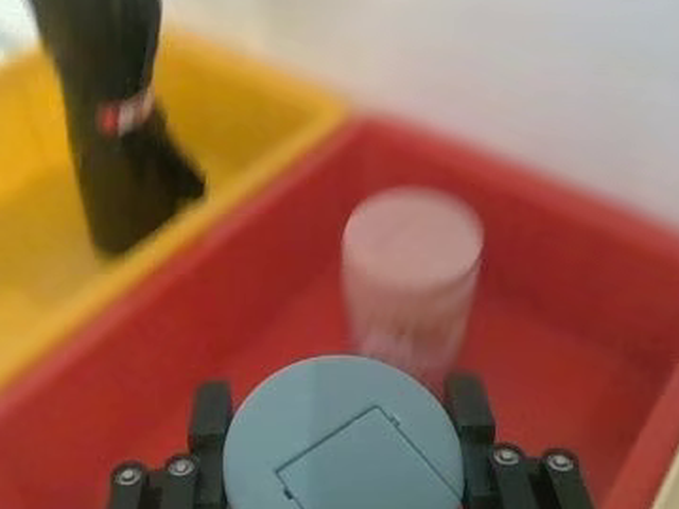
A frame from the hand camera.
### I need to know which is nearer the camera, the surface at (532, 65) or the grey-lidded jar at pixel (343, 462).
The grey-lidded jar at pixel (343, 462).

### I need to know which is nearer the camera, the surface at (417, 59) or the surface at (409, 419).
The surface at (409, 419).

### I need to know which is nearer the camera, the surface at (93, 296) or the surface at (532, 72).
The surface at (93, 296).

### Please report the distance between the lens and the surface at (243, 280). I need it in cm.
30.7 cm.

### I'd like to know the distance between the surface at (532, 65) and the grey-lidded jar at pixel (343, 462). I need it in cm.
21.6 cm.

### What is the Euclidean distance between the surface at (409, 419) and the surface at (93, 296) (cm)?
15.3 cm.

